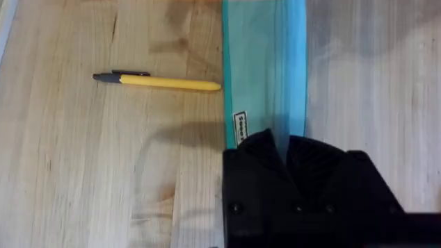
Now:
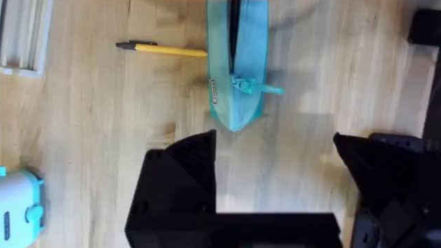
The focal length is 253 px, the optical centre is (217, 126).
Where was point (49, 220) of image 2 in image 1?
out of view
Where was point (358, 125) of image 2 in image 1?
[435, 179]
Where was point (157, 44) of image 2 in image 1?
[150, 74]
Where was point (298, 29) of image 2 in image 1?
[337, 54]
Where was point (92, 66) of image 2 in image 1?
[57, 106]
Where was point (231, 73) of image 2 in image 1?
moved
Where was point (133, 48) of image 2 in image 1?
[117, 81]
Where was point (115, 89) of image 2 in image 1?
[88, 137]
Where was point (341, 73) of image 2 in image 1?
[401, 109]
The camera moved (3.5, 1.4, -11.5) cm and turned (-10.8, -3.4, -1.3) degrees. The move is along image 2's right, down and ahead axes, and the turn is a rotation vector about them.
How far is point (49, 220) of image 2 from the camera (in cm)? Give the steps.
Same point in image 1: out of view, so can't triangulate
Estimated depth ≈ 44.7 cm
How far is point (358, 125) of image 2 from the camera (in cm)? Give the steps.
Same point in image 1: (435, 179)
Lens distortion: small
With the camera's turn undone = (435, 179) rotated by (10.8, 3.4, 1.3) degrees = (456, 137)
Parallax in x = 456 - 358 = 98 px
Pixels from centre = 456 - 217 = 239 px
Depth = (focal length * move right - pixels from centre * move ahead) / parallax = (253 * 3.5 - 239 * (-11.5)) / 98 = (885.5 - (-2748.5)) / 98 = 3634 / 98 = 37.1 cm
